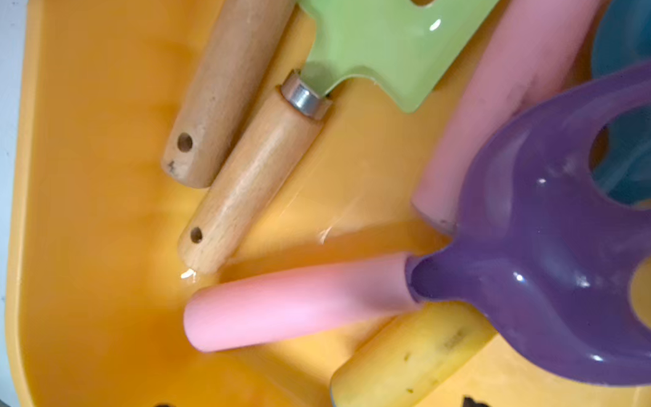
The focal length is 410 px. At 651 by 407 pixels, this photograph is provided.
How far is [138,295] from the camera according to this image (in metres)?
0.186

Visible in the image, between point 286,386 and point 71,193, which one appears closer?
point 71,193

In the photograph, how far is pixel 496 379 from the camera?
0.508ft

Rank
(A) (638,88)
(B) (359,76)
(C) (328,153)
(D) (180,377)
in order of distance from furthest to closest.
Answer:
(D) (180,377), (C) (328,153), (B) (359,76), (A) (638,88)

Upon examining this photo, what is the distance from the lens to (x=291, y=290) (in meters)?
0.152

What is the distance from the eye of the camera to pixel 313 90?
0.483 ft

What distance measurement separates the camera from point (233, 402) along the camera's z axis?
183mm

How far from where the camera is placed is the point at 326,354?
18.0cm

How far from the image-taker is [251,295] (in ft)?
0.525

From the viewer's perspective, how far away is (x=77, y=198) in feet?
0.493

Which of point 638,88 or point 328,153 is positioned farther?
point 328,153

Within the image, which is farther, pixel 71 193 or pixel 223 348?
pixel 223 348

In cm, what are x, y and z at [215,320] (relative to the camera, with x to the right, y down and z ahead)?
(-4.4, 4.3, 16.7)

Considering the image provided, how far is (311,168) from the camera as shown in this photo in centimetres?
16.8

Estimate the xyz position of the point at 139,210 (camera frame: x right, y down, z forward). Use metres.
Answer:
(-0.078, 0.002, 0.175)

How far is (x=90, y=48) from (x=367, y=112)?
0.312ft

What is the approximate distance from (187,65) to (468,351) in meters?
0.144

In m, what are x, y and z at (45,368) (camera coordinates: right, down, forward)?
(-0.104, 0.057, 0.155)

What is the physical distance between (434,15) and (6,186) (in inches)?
10.19

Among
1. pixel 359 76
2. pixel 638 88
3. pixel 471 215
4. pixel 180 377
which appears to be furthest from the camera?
pixel 180 377

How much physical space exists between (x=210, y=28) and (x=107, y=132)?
5.5cm

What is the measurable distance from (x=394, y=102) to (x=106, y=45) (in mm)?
100
